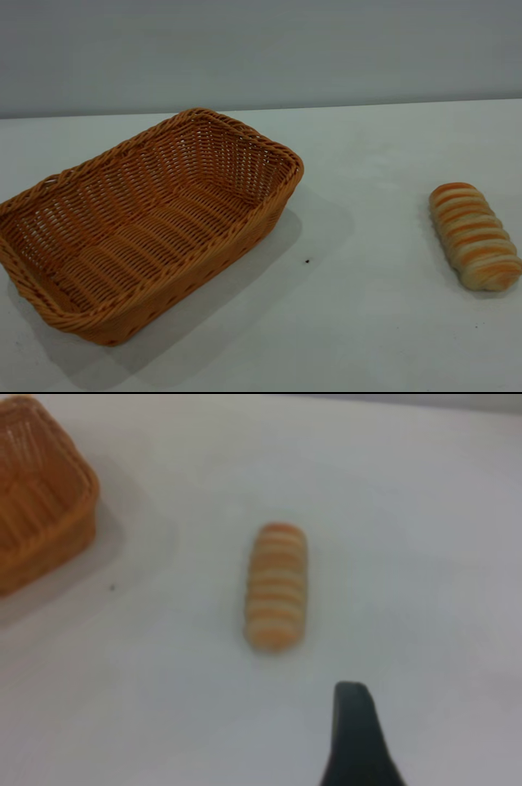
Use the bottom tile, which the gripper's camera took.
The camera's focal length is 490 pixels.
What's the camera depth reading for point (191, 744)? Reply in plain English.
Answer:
The depth of point (191, 744) is 46.7 cm.
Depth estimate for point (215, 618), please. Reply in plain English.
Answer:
The camera sees point (215, 618) at a depth of 53.1 cm.
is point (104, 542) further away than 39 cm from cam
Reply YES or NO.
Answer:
YES.
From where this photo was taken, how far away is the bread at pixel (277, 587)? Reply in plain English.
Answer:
The distance from the camera to the bread at pixel (277, 587) comes out to 50.3 cm.
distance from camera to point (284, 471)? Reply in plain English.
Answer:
The image puts point (284, 471) at a depth of 63.6 cm.
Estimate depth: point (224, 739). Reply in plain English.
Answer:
In this image, the depth of point (224, 739) is roughly 46.8 cm.
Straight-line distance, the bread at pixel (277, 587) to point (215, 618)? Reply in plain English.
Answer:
The estimated distance from point (215, 618) to the bread at pixel (277, 587) is 7.9 cm.
